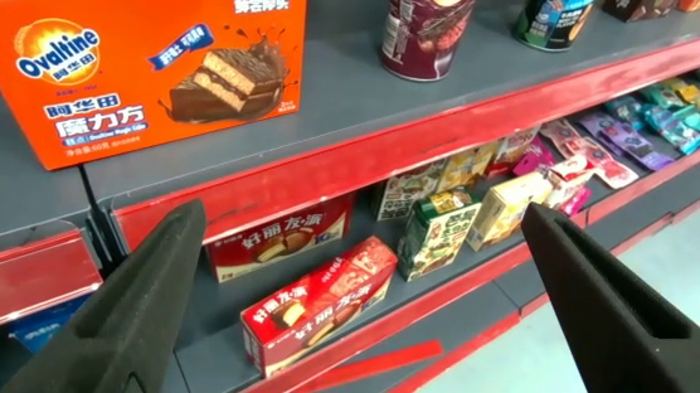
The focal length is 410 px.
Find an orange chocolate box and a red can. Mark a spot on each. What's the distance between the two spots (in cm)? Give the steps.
Orange chocolate box: at (129, 76), depth ≈ 23.3 cm
Red can: at (424, 25), depth ≈ 32.4 cm
Difference across the image ≈ 20.1 cm
Depth difference = 32.4 - 23.3 = 9.1 cm
Distance = sqrt(difference across the image^2 + depth difference^2) = sqrt(20.1^2 + 9.1^2) = 22.1 cm
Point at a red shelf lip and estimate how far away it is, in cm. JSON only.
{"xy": [0, 287], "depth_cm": 22.1}
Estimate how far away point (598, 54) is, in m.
0.436
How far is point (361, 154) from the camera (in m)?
0.313
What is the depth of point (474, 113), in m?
0.358
